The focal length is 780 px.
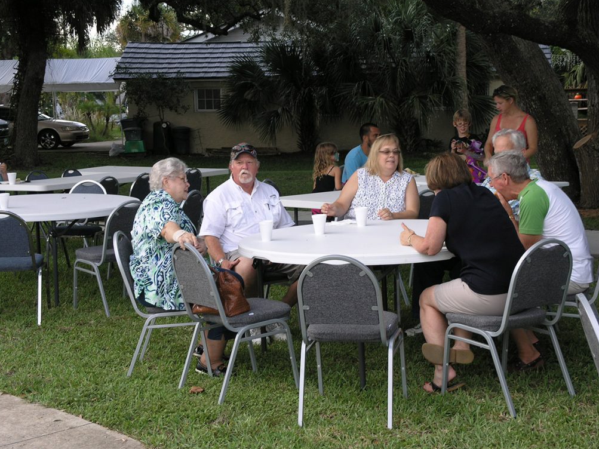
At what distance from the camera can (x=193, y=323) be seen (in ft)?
15.7

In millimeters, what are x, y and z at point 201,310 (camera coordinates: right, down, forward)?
(-535, 468, 4275)

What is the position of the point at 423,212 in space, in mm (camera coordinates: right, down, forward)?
(1000, -99, 6322)

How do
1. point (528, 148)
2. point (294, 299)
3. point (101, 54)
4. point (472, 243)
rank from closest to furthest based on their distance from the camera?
1. point (472, 243)
2. point (294, 299)
3. point (528, 148)
4. point (101, 54)

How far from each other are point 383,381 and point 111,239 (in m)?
2.62

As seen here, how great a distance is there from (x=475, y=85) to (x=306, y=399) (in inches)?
654

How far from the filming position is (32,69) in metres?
18.1

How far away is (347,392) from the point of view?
4.25 m

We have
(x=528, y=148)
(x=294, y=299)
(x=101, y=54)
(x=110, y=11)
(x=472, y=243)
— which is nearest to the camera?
(x=472, y=243)

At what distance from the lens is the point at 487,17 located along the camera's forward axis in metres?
6.77

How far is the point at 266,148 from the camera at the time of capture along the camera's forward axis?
22656 millimetres

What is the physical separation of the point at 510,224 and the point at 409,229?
33.1 inches

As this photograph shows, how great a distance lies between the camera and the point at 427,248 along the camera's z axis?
4.10m

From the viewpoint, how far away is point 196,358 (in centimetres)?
496

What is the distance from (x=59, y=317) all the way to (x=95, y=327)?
48 centimetres

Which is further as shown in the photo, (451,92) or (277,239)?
(451,92)

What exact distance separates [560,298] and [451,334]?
0.61 metres

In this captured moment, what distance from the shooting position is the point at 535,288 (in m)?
3.90

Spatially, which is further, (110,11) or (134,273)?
(110,11)

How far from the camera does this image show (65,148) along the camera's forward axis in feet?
87.3

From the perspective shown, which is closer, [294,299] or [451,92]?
[294,299]

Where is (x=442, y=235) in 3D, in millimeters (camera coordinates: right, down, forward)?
(743, 57, 4053)

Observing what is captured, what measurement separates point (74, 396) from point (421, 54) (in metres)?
15.8
